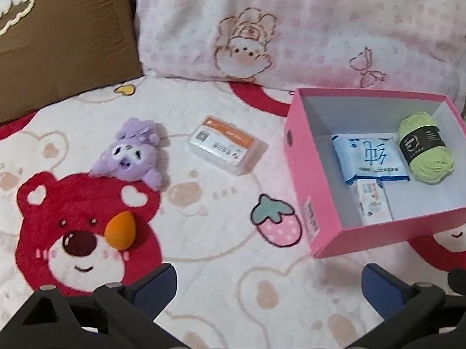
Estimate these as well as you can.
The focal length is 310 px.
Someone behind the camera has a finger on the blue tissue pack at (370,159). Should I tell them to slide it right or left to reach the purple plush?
left
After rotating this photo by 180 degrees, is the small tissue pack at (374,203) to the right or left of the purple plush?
left
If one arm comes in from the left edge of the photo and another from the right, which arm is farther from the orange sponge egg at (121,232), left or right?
right
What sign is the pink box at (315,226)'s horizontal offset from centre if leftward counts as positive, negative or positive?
negative
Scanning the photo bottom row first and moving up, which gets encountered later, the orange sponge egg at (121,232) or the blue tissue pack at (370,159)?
the blue tissue pack
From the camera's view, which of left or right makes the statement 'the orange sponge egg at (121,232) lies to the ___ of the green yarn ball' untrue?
right
